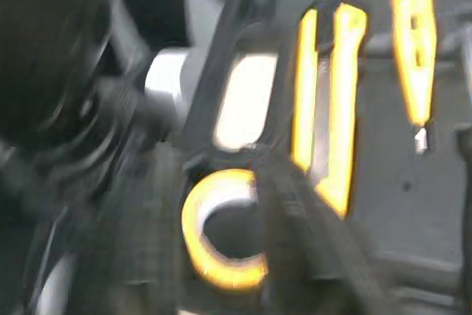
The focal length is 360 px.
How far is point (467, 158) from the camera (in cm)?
15.8
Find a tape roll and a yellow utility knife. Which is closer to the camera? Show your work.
Tape roll: at (227, 187), depth ≈ 17.3 cm
Yellow utility knife: at (326, 66), depth ≈ 20.5 cm
Depths: 17.3 < 20.5
Closer: tape roll
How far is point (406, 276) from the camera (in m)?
0.143
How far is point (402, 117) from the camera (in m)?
0.178
